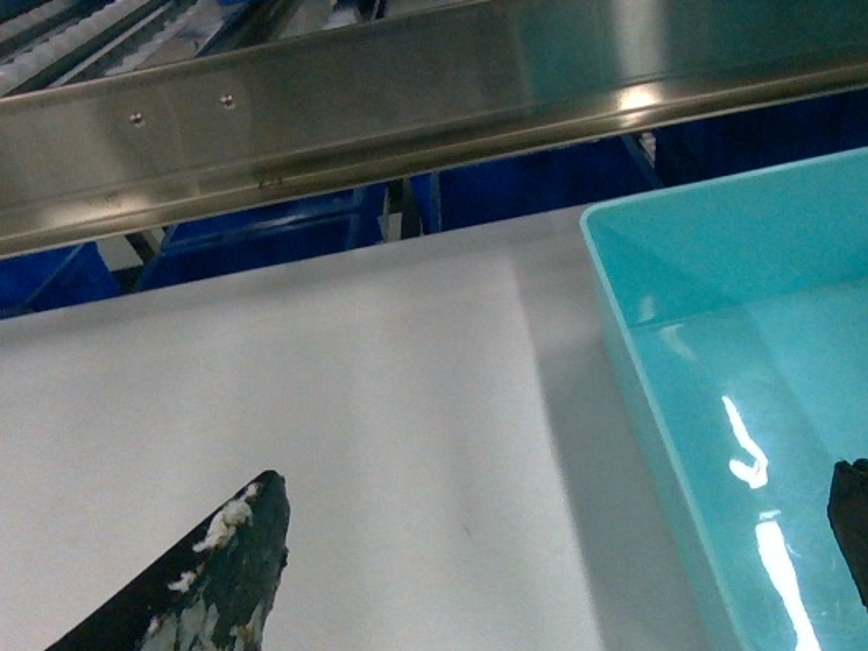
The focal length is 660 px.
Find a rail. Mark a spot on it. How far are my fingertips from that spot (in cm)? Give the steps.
Where the fingertips would meet: at (563, 489), depth ≈ 10.0 cm
Rail: at (461, 97), depth ≈ 42.3 cm
Forward = object depth - fingertip depth = 42.3 - 10.0 = 32.3 cm
Right of the fingertips ≈ -3.7 cm
Down from the fingertips ≈ -17.7 cm
Total distance = √(forward² + right² + down²) = √(32.3² + (-3.7)² + (-17.7)²) = 37.0 cm
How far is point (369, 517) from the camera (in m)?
0.371
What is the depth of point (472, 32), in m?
0.398
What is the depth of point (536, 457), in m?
0.379
